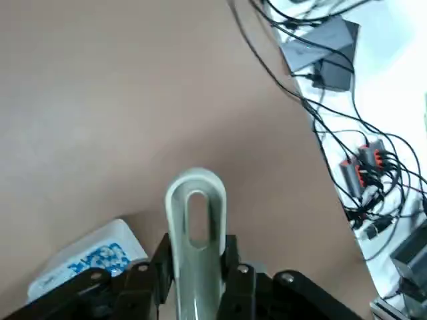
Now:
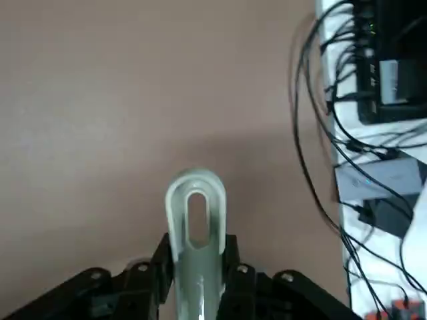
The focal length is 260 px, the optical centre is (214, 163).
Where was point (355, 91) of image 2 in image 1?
out of view
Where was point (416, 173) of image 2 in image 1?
[345, 29]
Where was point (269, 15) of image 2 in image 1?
out of view
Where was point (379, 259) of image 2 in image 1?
[339, 115]
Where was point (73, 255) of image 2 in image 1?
[92, 164]
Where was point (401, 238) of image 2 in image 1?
[351, 92]
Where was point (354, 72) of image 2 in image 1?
out of view
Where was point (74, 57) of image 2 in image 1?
out of view
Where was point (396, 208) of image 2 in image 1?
[340, 66]
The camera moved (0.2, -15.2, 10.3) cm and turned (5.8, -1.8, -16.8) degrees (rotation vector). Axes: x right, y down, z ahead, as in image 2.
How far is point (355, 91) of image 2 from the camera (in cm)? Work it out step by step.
In image 1: out of view, so can't triangulate
Depth: about 46.2 cm
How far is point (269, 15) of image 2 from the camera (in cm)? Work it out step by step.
In image 1: out of view, so can't triangulate
Depth: about 42.4 cm
